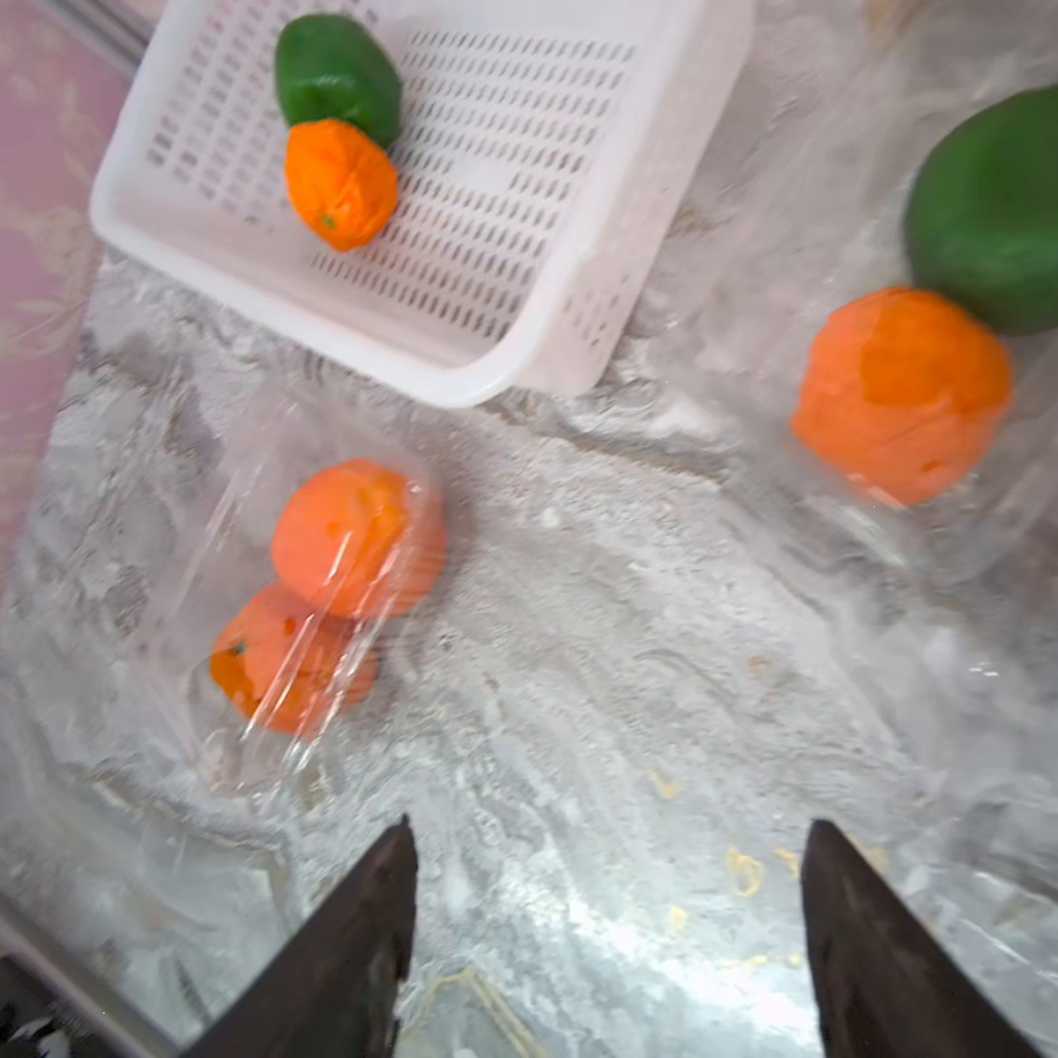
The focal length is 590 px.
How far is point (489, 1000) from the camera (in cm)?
26.8
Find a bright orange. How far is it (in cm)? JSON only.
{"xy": [908, 376], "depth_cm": 18.6}
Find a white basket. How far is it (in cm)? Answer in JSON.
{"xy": [567, 100], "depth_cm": 34.3}
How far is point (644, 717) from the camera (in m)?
0.262
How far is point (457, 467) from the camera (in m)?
0.334
